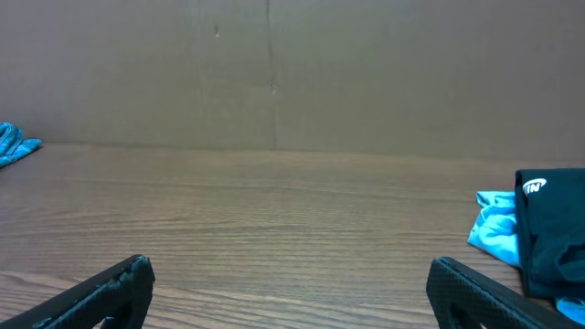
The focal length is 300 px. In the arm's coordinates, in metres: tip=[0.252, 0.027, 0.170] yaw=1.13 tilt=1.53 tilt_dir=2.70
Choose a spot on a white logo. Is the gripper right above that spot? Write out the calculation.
White logo: at (533, 185)
Going straight down, the gripper lands: below the image
Gap right in the image ≈ 0.288 m
Gap up in the image ≈ 0.236 m
Image right, in the arm's axes = (cos(yaw), sin(yaw)) = (cos(1.13), sin(1.13)) = (0.427, 0.904)
Image up, in the arm's axes = (-sin(yaw), cos(yaw)) = (-0.904, 0.427)
Move = gap right × image right + gap up × image up = 0.288 × (0.427, 0.904) + 0.236 × (-0.904, 0.427) = (-0.090, 0.361) m
Target = tip + move = (0.252, 0.027) + (-0.090, 0.361) = (0.162, 0.388) m
Distance to move = √((-0.090)² + 0.361²) = 0.372 m
Lined up (within 0.02 m)? 0.372 ≥ 0.02, so no
